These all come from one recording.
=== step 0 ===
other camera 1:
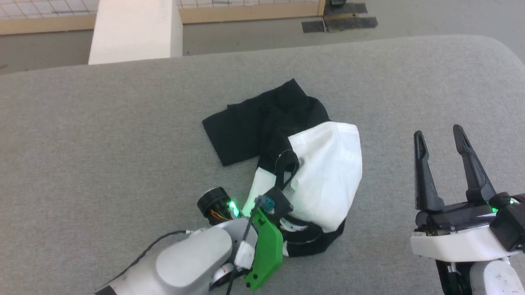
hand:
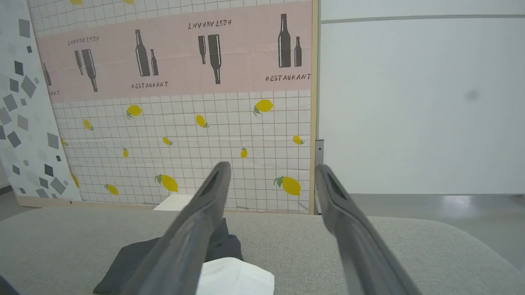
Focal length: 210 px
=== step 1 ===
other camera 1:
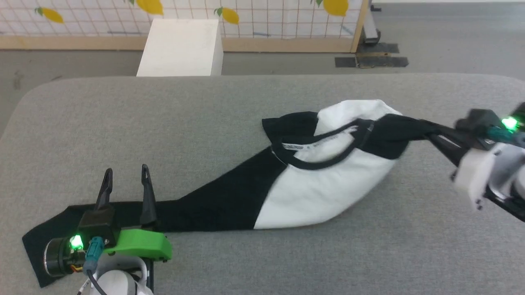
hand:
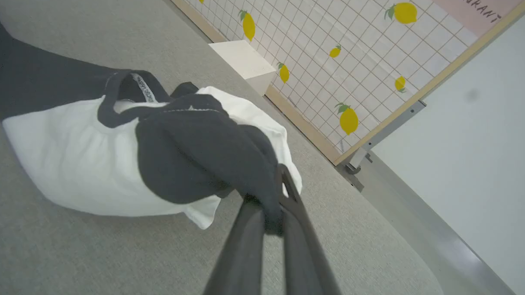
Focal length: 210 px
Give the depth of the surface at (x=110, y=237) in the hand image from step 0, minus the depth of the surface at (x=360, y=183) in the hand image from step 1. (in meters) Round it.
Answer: -0.57
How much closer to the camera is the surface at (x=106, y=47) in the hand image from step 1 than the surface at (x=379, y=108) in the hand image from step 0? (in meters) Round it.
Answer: 0.67
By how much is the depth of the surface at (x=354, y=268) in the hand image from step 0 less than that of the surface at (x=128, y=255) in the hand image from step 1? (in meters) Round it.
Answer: 0.14
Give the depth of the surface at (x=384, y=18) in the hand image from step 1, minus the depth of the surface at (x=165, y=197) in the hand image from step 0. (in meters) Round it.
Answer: -0.47
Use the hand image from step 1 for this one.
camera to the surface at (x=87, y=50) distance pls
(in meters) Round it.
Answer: 0.32
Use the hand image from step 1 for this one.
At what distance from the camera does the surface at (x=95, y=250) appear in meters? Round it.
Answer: 0.19
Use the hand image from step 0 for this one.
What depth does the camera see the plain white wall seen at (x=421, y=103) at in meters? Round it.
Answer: 0.96
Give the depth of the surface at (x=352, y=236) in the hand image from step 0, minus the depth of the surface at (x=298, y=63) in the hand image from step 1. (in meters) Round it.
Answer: -0.80
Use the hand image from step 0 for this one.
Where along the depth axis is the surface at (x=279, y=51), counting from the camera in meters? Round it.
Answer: 0.82
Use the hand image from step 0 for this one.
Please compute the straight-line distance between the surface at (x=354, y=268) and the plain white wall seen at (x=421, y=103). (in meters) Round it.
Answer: 1.17
